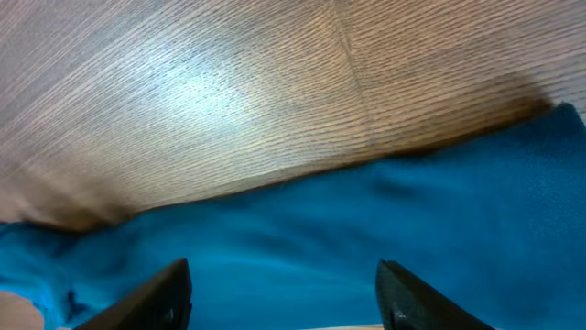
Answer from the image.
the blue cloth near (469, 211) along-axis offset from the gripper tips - 6.8 centimeters
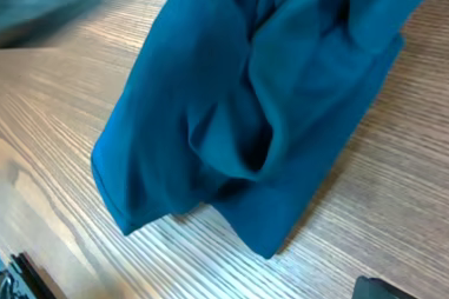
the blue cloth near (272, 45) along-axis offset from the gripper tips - 16.9 centimeters
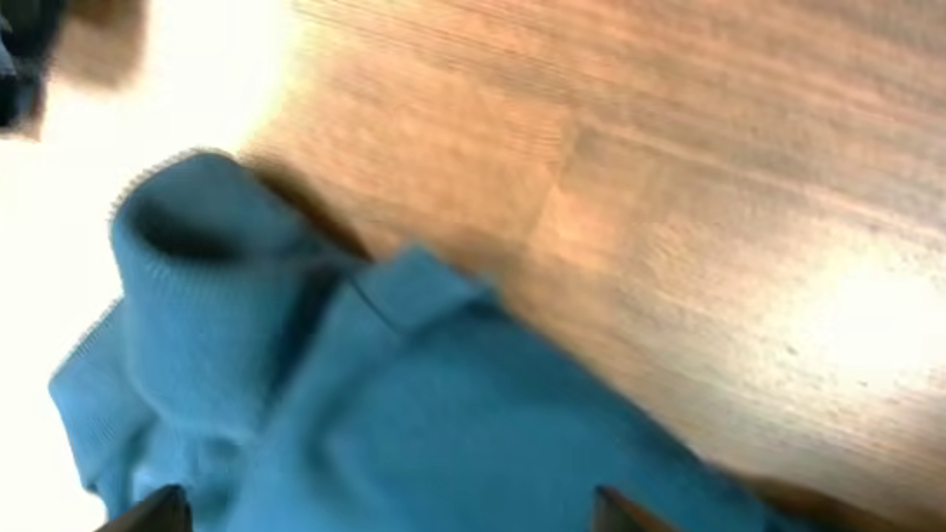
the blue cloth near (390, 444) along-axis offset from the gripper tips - 6.6 centimeters
